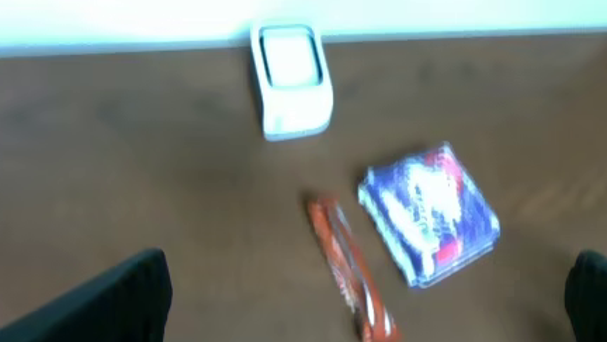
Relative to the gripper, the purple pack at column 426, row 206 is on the right.
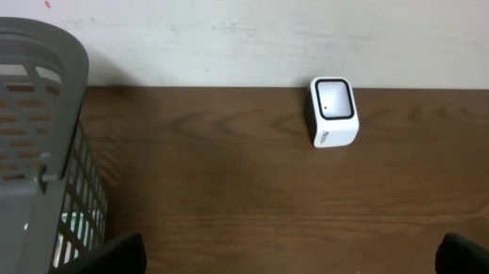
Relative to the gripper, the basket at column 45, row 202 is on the left.
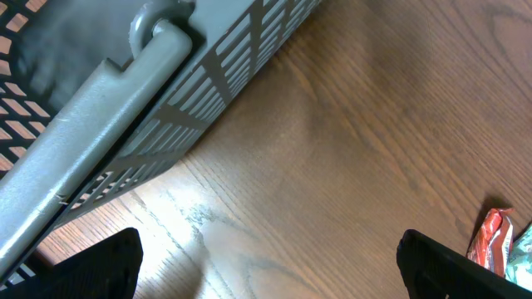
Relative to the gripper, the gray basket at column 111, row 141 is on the left.
